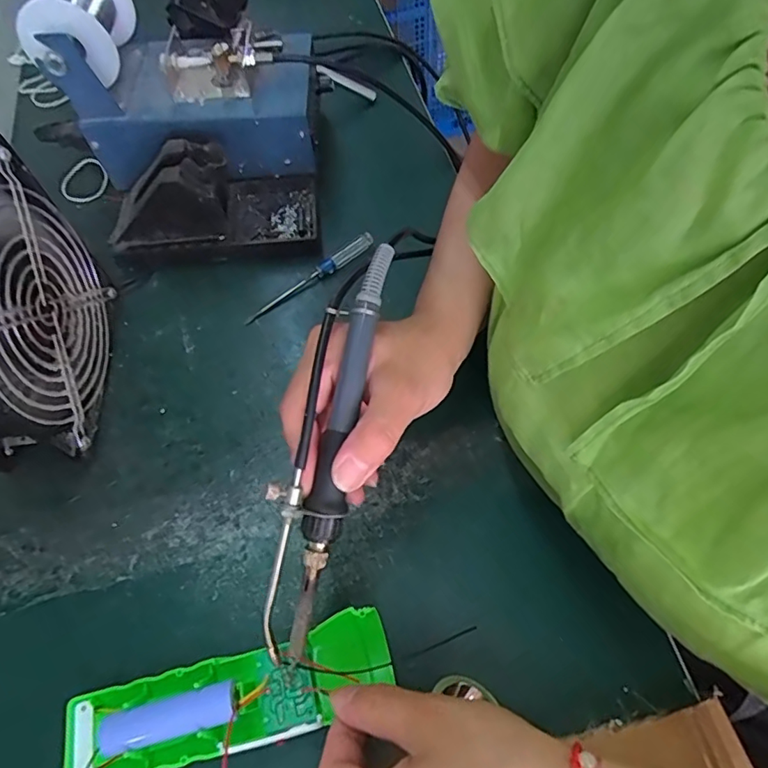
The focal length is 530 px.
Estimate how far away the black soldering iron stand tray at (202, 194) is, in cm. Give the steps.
Edges: (110, 235), (319, 220)
Real span across the view ≈ 16.6 cm
Span in pixels = √((319 - 110)² + (235 - 220)²) = 210 px
Distance = focal length · real span / span in pixels = 530 · 16.6 / 210 = 41.9 cm
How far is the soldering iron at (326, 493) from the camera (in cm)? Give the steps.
Edges: (376, 247), (291, 665)
Real span across the view ≈ 20.9 cm
Span in pixels = √((376 - 291)² + (665 - 247)²) = 427 px
Distance = focal length · real span / span in pixels = 530 · 20.9 / 427 = 25.9 cm
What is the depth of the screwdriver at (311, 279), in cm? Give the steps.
Edges: (246, 324), (372, 237)
Real span across the view ≈ 11.9 cm
Span in pixels = √((372 - 246)² + (324 - 237)²) = 153 px
Distance = focal length · real span / span in pixels = 530 · 11.9 / 153 = 41.2 cm
